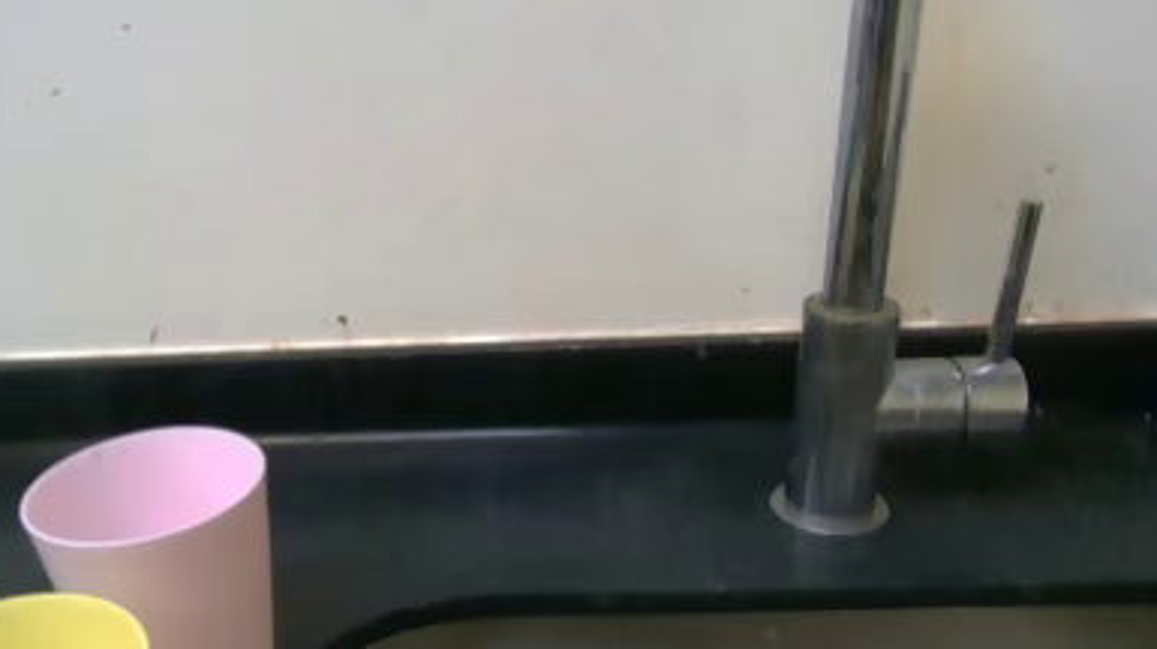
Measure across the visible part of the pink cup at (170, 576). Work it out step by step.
True size: about 6.5 cm
Opposite edges: (54, 586), (270, 569)
Apparent size = sqrt((270 - 54)^2 + (586 - 569)^2) = 217 px
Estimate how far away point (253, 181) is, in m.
0.472
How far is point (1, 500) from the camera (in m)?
0.472
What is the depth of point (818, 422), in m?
0.391
